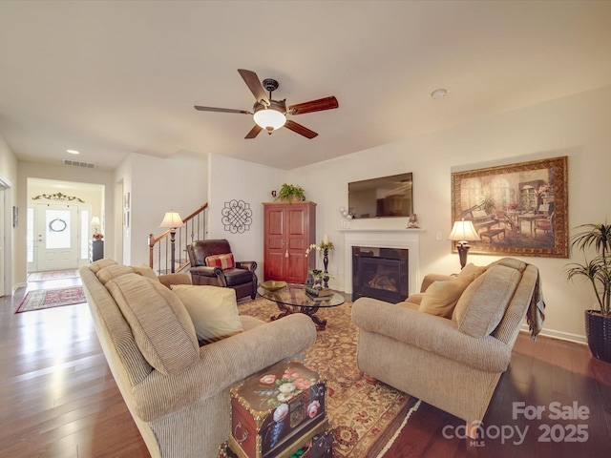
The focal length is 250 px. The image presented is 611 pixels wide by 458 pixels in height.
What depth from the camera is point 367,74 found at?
2289 mm

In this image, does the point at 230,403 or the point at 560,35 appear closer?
the point at 230,403

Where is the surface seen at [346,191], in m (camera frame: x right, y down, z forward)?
(0.79, -0.73, 4.75)

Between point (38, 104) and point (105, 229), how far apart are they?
4.22 meters

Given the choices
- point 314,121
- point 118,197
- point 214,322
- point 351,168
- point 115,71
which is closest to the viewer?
point 214,322

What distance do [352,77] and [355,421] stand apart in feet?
9.15

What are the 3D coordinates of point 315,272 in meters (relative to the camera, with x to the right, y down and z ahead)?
(0.13, 0.56, 3.14)

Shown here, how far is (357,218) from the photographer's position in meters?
4.55

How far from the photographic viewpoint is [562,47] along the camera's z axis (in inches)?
77.5

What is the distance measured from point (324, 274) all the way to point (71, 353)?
9.06 feet

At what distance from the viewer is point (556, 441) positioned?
1.47m

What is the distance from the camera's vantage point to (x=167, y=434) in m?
1.02

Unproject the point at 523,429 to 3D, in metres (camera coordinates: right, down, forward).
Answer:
(1.38, 1.27, 1.55)

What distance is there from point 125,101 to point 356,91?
2.58m

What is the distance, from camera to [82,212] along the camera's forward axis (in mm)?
7957

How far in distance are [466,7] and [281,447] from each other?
271 centimetres

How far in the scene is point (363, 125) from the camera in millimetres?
3391

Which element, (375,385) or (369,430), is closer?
(369,430)

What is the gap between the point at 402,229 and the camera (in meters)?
3.93

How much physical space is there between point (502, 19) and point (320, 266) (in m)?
4.25

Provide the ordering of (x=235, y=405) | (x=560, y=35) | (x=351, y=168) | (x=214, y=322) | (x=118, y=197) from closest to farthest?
1. (x=235, y=405)
2. (x=214, y=322)
3. (x=560, y=35)
4. (x=351, y=168)
5. (x=118, y=197)

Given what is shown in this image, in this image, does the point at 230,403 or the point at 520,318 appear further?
the point at 520,318

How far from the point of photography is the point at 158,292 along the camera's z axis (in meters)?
1.15
